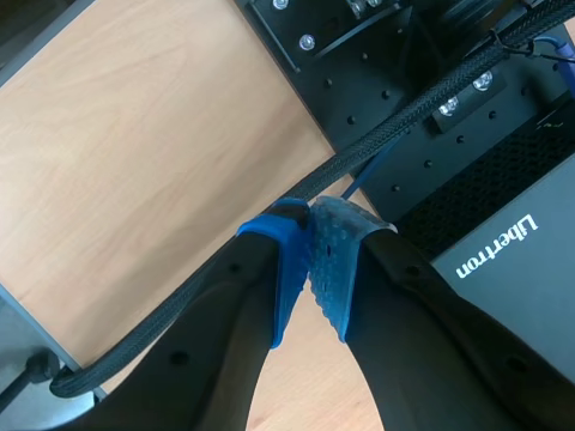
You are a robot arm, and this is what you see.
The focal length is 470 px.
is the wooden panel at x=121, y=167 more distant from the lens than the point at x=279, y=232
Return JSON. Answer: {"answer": true}
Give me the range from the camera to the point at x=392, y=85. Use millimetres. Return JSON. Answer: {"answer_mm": 331}
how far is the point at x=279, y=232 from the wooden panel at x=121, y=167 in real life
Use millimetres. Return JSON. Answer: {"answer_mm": 233}
